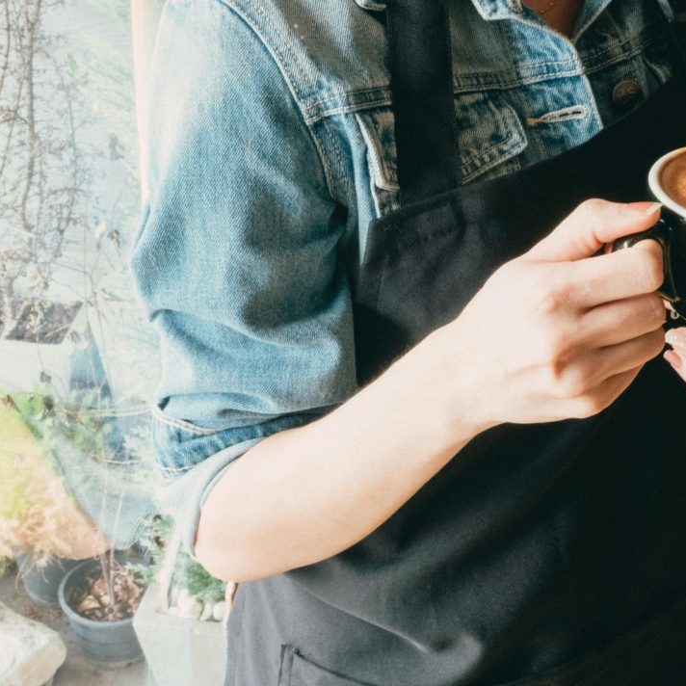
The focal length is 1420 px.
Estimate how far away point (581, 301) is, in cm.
72.2
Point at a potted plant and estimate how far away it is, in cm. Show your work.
Pixel: (108, 503)
Opposite edges: (77, 394), (120, 666)
Apparent span = √((120 − 77)² + (666 − 394)²) = 275 px
Real span ≈ 27.2 cm
Depth = focal length × real span / apparent span = 1420 × 27.2 / 275 = 140.5 cm
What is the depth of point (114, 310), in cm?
128.4
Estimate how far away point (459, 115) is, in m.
0.86
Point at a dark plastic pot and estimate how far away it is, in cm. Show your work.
Pixel: (99, 633)
Opposite edges: (66, 573), (124, 666)
Apparent span = √((124 − 66)² + (666 − 573)²) = 110 px
Real span ≈ 11.4 cm
Depth = focal length × real span / apparent span = 1420 × 11.4 / 110 = 147.2 cm
